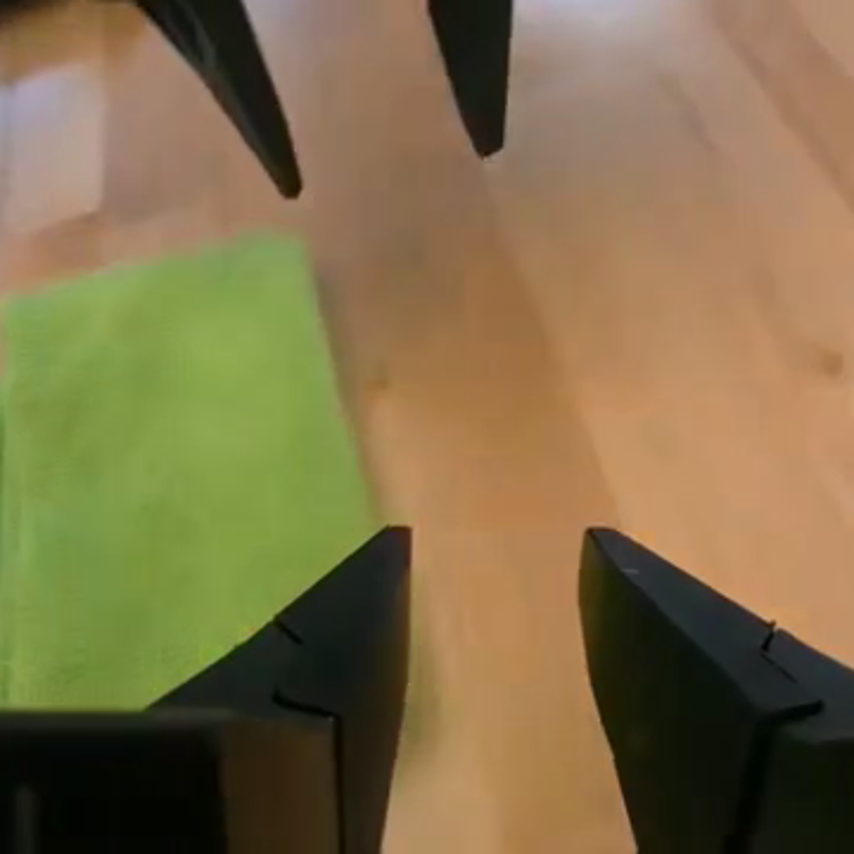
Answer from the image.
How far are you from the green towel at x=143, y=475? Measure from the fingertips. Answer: Around 13.3 cm.
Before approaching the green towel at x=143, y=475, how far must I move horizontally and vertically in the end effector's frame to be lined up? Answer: Left: 8.9 cm and down: 2.6 cm.
